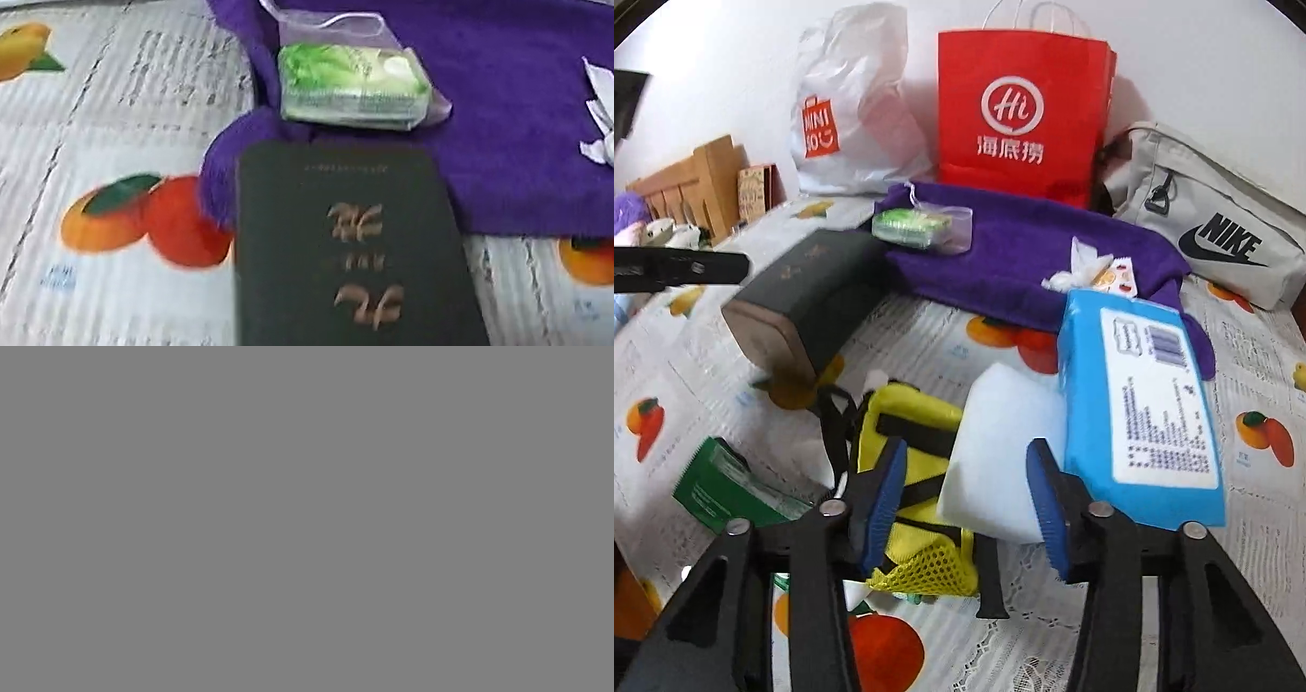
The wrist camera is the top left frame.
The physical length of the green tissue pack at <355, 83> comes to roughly 7.7 centimetres.
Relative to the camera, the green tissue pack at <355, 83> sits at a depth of 27.9 centimetres.
